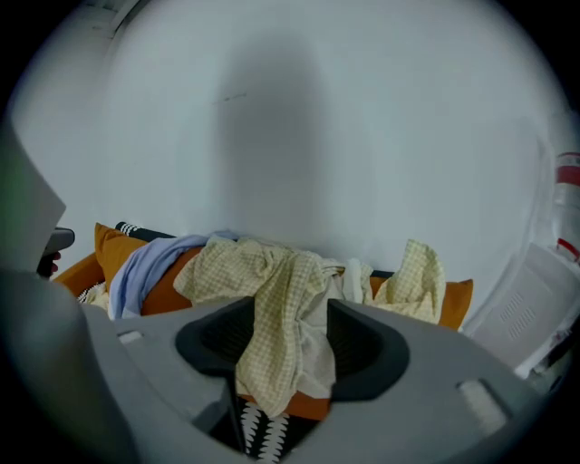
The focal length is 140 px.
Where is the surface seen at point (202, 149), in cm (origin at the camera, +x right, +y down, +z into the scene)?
(-21.3, -19.8, 26.6)

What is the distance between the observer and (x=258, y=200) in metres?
0.29

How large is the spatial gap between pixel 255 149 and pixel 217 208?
0.569 feet

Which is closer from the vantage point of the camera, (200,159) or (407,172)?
(407,172)

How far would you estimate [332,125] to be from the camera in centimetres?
20.3

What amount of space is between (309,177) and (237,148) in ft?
0.54

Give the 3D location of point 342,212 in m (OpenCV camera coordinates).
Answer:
(0.101, -0.037, 0.259)

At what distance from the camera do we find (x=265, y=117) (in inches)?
8.59

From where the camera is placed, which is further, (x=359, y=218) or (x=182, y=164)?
(x=182, y=164)

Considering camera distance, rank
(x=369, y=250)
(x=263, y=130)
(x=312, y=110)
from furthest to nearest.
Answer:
(x=369, y=250) > (x=263, y=130) > (x=312, y=110)

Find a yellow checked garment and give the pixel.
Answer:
[273,291]

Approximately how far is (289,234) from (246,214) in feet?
0.36

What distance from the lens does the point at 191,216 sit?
348mm

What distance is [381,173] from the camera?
8.47 inches

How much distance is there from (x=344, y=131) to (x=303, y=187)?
12.9 cm

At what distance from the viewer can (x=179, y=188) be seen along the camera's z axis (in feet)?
1.05

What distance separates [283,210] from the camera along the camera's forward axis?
28.4cm

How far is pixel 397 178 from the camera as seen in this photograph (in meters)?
0.21
